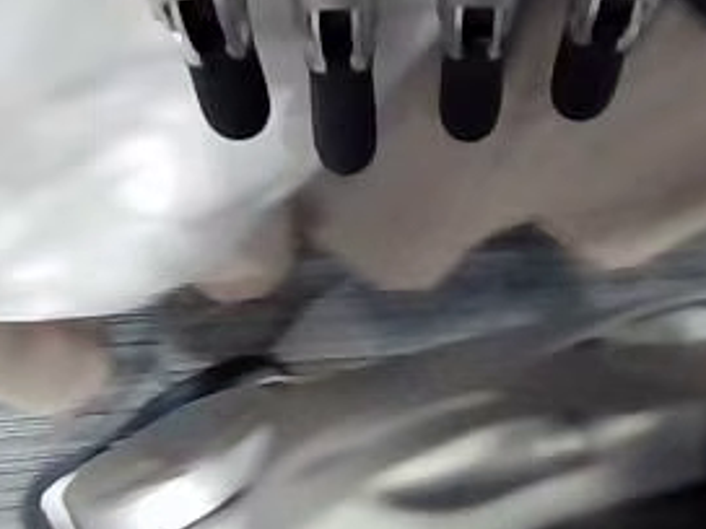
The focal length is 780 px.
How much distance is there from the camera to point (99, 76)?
0.181 metres

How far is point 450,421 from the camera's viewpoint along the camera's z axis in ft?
0.516

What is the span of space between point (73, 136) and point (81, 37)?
27 mm

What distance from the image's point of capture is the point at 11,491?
568mm

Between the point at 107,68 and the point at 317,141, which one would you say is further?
the point at 107,68

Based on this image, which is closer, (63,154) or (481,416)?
(481,416)

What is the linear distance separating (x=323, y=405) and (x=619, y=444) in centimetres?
12.7

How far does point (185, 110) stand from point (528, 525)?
0.123 m

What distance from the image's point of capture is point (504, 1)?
0.124 metres

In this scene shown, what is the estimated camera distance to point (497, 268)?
0.595 metres

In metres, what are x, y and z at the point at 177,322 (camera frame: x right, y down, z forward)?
(-0.124, 0.041, 0.575)

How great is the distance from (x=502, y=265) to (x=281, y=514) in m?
0.430

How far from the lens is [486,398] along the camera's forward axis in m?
0.158

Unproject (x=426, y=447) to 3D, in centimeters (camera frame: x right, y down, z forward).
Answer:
(1.5, 3.6, 15.7)

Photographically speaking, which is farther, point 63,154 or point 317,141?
point 63,154

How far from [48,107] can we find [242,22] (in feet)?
0.283

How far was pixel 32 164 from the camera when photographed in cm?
19.5

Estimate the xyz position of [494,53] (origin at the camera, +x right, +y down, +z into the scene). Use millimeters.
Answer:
(24, -36, 133)

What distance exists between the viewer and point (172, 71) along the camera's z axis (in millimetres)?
182

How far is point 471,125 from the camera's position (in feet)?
0.468

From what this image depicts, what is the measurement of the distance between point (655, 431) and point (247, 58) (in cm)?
8.3
